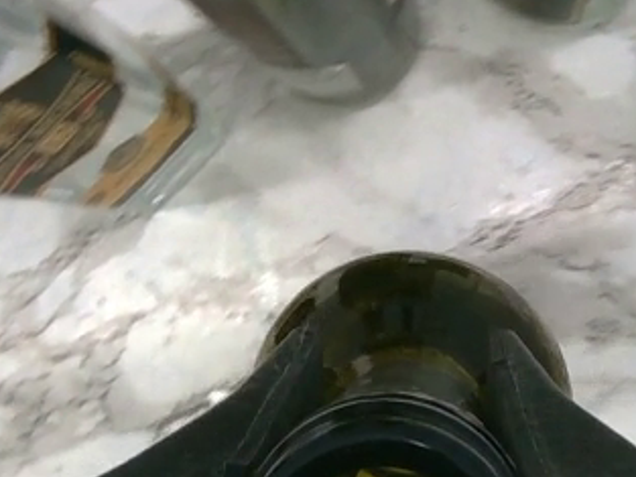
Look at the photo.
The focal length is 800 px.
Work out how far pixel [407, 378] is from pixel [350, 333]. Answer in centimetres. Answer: 3.8
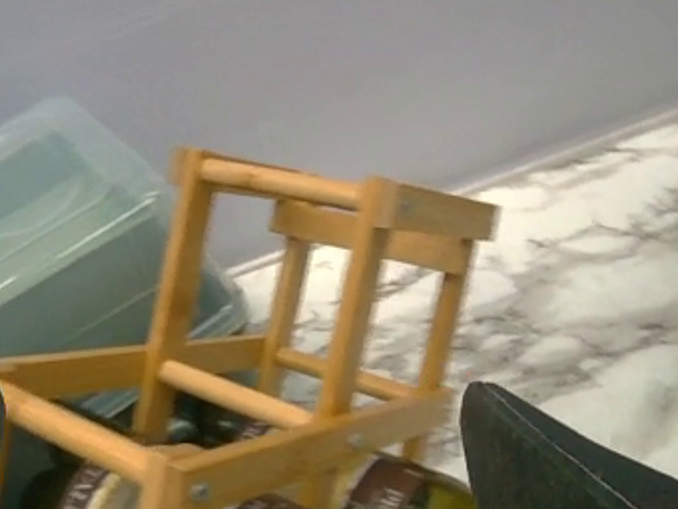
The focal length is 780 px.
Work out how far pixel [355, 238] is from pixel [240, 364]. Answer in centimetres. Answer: 15.5
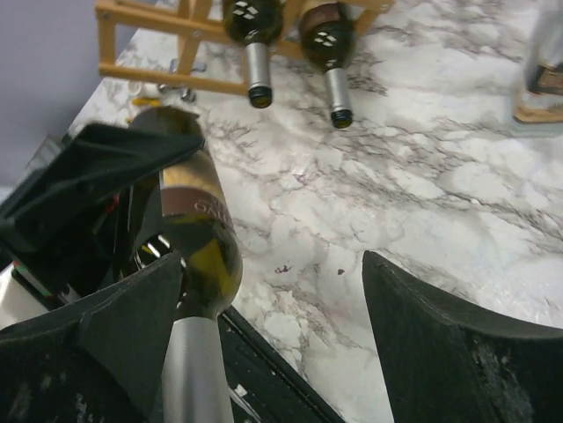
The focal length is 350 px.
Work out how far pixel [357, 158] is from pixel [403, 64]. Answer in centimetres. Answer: 15.1
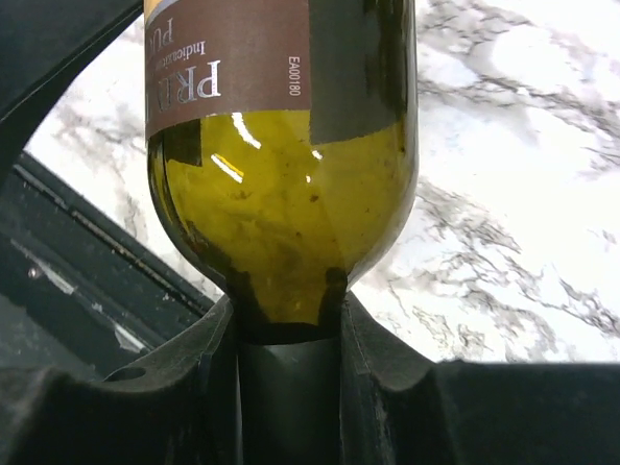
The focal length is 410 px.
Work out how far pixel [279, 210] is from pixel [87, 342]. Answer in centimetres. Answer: 42.7
